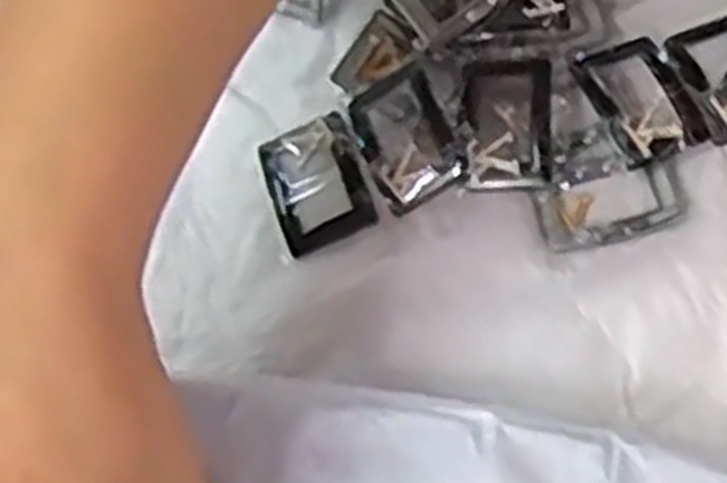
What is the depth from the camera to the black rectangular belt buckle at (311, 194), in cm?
33.9
